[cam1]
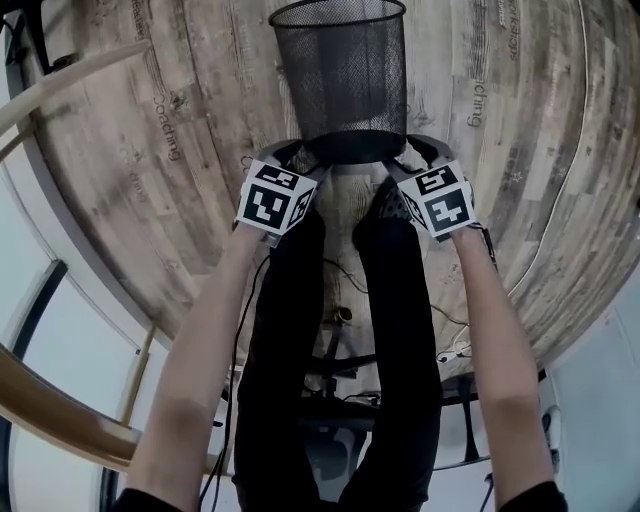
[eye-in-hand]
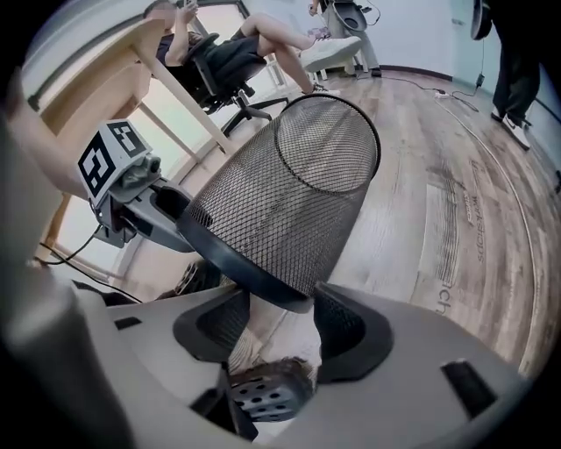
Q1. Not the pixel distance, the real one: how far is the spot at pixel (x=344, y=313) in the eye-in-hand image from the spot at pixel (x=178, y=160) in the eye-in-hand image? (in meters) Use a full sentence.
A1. The Euclidean distance from the spot at pixel (x=344, y=313) in the eye-in-hand image to the spot at pixel (x=178, y=160) in the eye-in-hand image measures 1.683 metres.

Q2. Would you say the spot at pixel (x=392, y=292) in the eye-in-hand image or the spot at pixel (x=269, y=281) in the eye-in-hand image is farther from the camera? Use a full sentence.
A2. Between the spot at pixel (x=392, y=292) in the eye-in-hand image and the spot at pixel (x=269, y=281) in the eye-in-hand image, the object deeper in the scene is the spot at pixel (x=392, y=292) in the eye-in-hand image.

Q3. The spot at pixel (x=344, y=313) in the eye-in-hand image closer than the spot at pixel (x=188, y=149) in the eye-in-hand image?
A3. yes

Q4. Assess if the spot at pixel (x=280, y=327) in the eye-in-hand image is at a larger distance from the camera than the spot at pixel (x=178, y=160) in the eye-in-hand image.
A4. no

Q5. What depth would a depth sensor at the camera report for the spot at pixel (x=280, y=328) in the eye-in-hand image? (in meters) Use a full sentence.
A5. The scene depth at the spot at pixel (x=280, y=328) in the eye-in-hand image is 0.226 metres.

